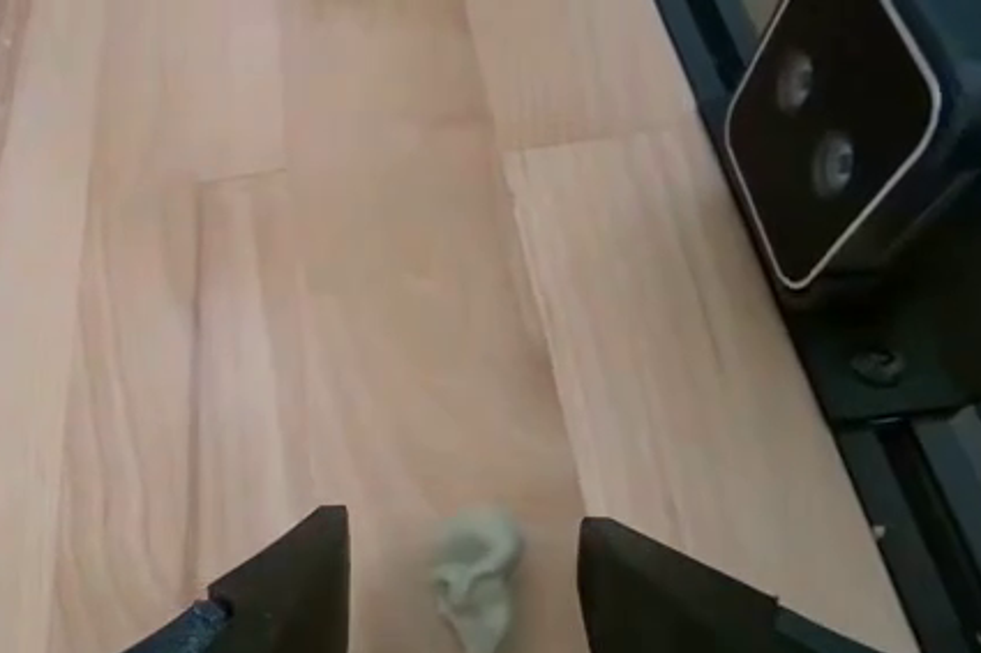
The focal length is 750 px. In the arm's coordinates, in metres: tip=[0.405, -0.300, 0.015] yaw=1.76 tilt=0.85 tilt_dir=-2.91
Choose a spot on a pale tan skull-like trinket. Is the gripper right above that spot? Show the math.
Pale tan skull-like trinket: pixel (478, 584)
Going straight down, the gripper lands at: (456, 581)
Offset right in the picture ≈ 0.003 m
Offset up in the picture ≈ -0.002 m
Picture right, in the arm's axes = (cos(yaw), sin(yaw)) = (cos(1.76), sin(1.76)) = (-0.188, 0.982)
Picture up, in the arm's axes = (-sin(yaw), cos(yaw)) = (-0.982, -0.188)
Move = offset right * picture right + offset up * picture up = 0.003 * (-0.188, 0.982) + (-0.002) * (-0.982, -0.188) = (0.001, 0.003) m
Target = tip + move = (0.405, -0.300) + (0.001, 0.003) = (0.406, -0.297) m
Length of the move = sqrt(0.001^2 + 0.003^2) = 0.003 m
Lined up (within 0.02 m)? 0.003 < 0.02, so yes
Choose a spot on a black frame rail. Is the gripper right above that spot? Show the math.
Black frame rail: pixel (961, 462)
Going straight down, the gripper lands at: (456, 581)
Offset right in the picture ≈ 0.081 m
Offset up in the picture ≈ 0.016 m
Picture right, in the arm's axes = (cos(yaw), sin(yaw)) = (cos(1.76), sin(1.76)) = (-0.188, 0.982)
Picture up, in the arm's axes = (-sin(yaw), cos(yaw)) = (-0.982, -0.188)
Move = offset right * picture right + offset up * picture up = 0.081 * (-0.188, 0.982) + 0.016 * (-0.982, -0.188) = (-0.031, 0.077) m
Target = tip + move = (0.405, -0.300) + (-0.031, 0.077) = (0.374, -0.223) m
Length of the move = sqrt((-0.031)^2 + 0.077^2) = 0.083 m
Lined up (within 0.02 m)? 0.083 >= 0.02, so no
